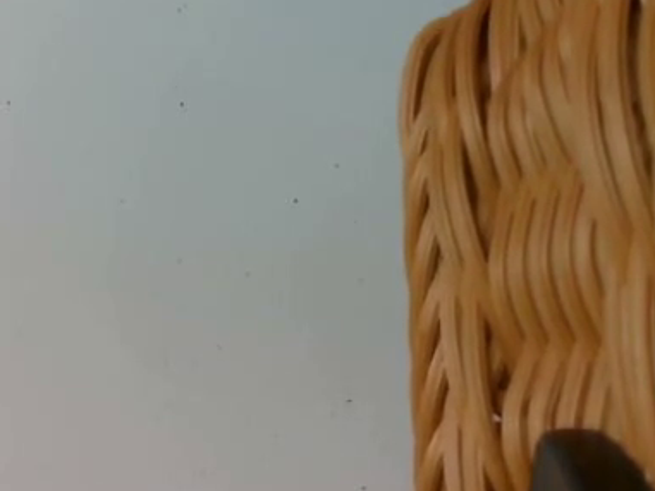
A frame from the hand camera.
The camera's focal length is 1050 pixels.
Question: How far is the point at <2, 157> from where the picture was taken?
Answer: 31.9 centimeters

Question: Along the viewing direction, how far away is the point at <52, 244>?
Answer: 31.3 centimeters

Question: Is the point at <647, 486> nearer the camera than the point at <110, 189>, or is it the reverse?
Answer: the point at <647, 486>

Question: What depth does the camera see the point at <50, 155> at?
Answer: 32.6 centimeters

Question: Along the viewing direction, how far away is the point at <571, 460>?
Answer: 11.1 centimeters

